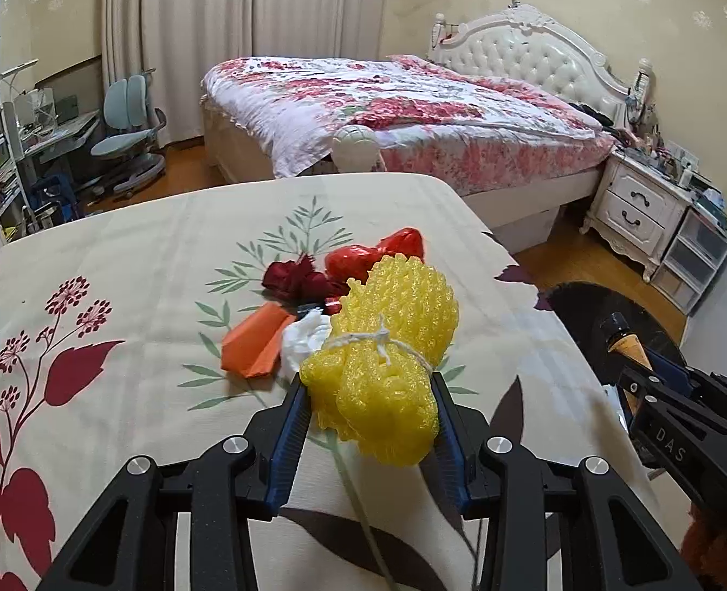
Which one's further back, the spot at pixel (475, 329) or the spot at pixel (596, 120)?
Looks like the spot at pixel (596, 120).
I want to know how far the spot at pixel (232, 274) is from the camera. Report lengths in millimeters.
Roughly 264 millimetres from the viewpoint.
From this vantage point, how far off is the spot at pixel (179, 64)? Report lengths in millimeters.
Looks like 1859 millimetres.
